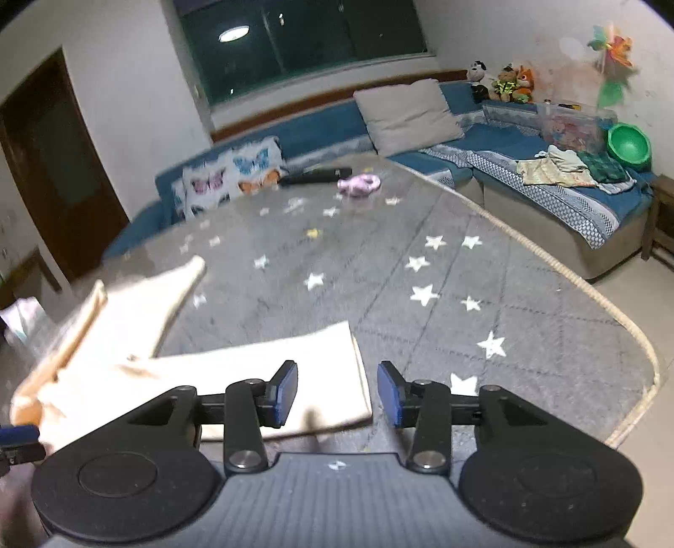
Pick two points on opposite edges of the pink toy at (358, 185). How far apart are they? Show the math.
True size ~ 6.6 cm
Edges: (339, 191), (380, 180)
Size in the image = sqrt((380 - 339)**2 + (191 - 180)**2) = 42 px
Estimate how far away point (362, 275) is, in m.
0.289
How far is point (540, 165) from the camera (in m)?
1.054
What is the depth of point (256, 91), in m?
2.000
